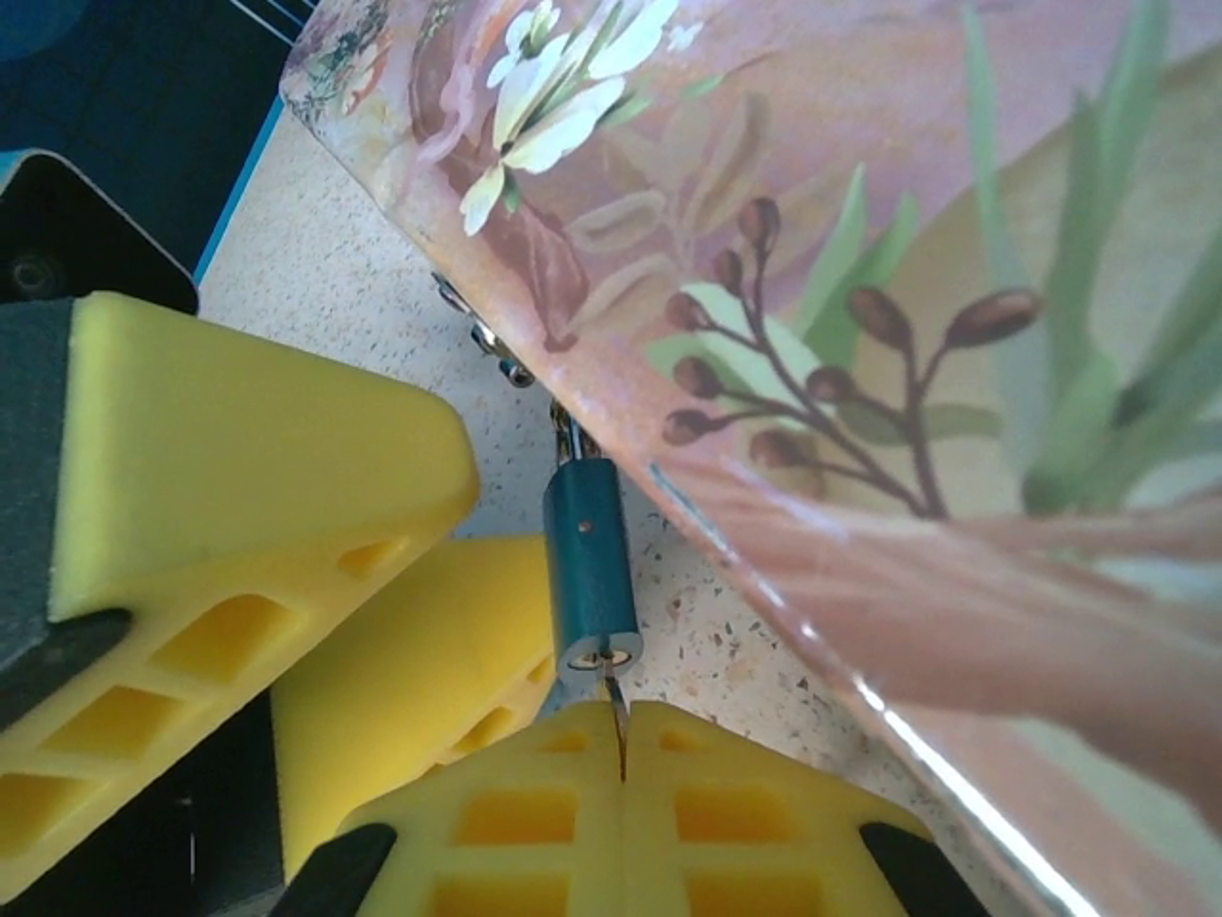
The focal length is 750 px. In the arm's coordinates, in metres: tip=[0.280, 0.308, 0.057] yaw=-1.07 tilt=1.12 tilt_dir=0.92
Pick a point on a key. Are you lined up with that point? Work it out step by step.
Key: pixel (617, 692)
Going straight down, the gripper lands at: (624, 743)
Gap right in the image ≈ 0.002 m
Gap up in the image ≈ 0.006 m
Image right, in the arm's axes = (cos(yaw), sin(yaw)) = (cos(-1.07), sin(-1.07)) = (0.480, -0.877)
Image up, in the arm's axes = (-sin(yaw), cos(yaw)) = (0.877, 0.480)
Move = gap right · image right + gap up · image up = 0.002 · (0.480, -0.877) + 0.006 · (0.877, 0.480) = (0.006, 0.001) m
Target = tip + move = (0.280, 0.308) + (0.006, 0.001) = (0.286, 0.309) m
Distance to move = √(0.006² + 0.001²) = 0.006 m
Lined up (within 0.02 m)? 0.006 < 0.02, so yes
